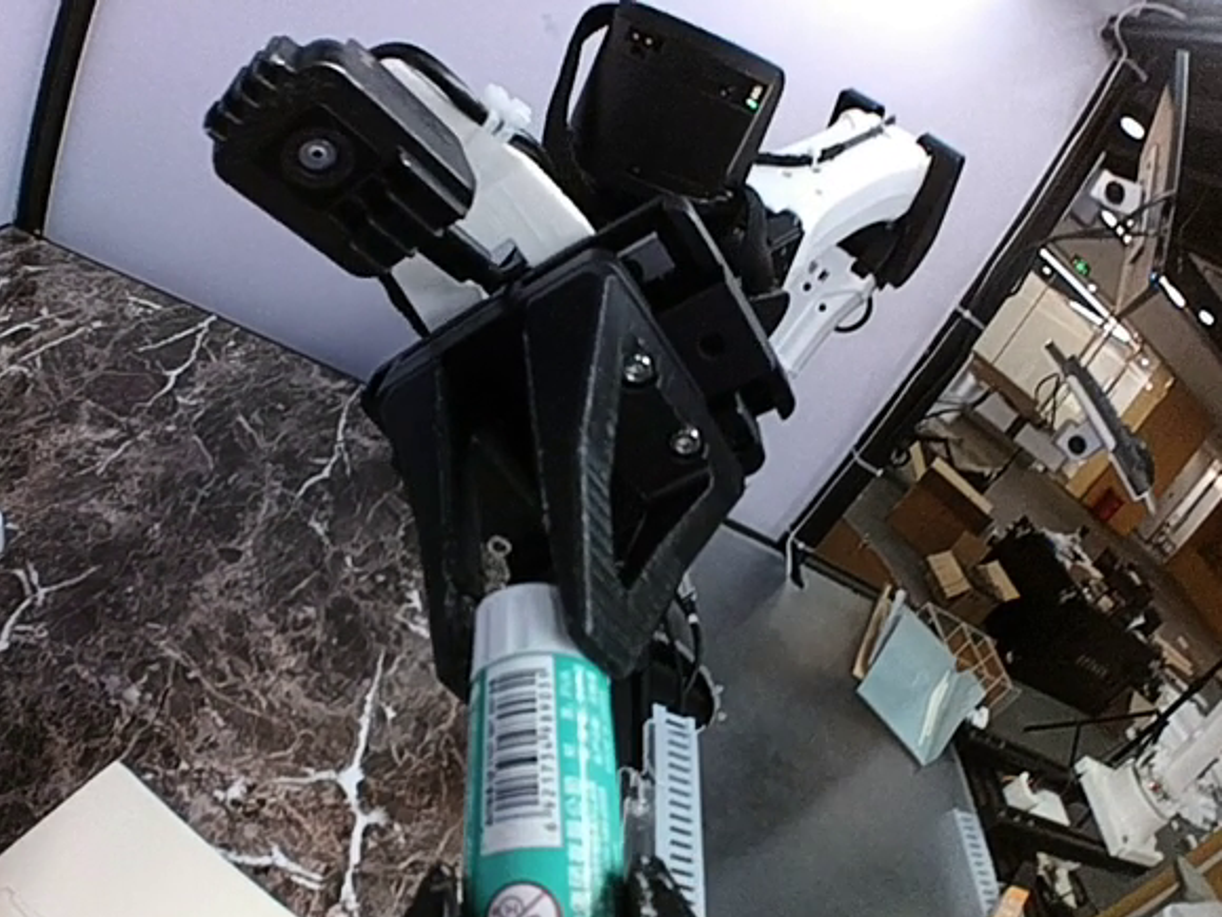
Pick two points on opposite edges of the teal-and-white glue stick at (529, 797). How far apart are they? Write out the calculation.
True size ≈ 2.2 cm
Opposite edges: (468, 797), (618, 797)
Apparent size = 618 - 468 = 150 px
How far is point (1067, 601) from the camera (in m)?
2.678
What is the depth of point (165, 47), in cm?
59.8
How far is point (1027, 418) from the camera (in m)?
0.699
